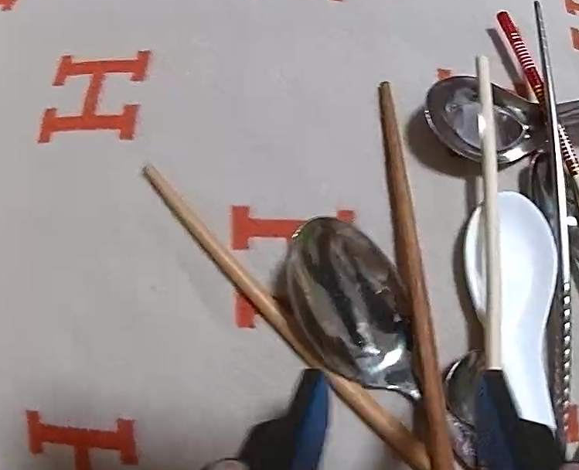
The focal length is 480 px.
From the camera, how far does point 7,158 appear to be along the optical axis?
0.179m

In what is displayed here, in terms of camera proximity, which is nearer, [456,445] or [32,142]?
[456,445]

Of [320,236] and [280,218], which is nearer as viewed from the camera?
[320,236]

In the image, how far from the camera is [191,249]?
0.566 ft

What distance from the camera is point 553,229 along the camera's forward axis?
17.5 cm

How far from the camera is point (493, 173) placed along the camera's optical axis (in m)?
0.171

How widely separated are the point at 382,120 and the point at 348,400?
112 mm

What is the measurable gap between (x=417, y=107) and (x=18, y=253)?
177 millimetres

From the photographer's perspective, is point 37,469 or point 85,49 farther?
point 85,49

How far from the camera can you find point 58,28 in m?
0.197

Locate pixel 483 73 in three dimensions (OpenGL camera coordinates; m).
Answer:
(0.081, 0.072, -0.184)

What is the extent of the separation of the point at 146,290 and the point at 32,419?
0.227 ft

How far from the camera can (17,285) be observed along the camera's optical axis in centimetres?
16.5

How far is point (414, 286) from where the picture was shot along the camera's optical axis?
0.538ft

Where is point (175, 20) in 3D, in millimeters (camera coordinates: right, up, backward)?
(-57, 98, -200)

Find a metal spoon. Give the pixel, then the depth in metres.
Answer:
(349, 296), 0.150 metres

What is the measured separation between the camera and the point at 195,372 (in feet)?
0.527

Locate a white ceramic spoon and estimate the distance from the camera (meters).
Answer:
[514,281], 0.166 meters

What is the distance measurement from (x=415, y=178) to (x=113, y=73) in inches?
5.46
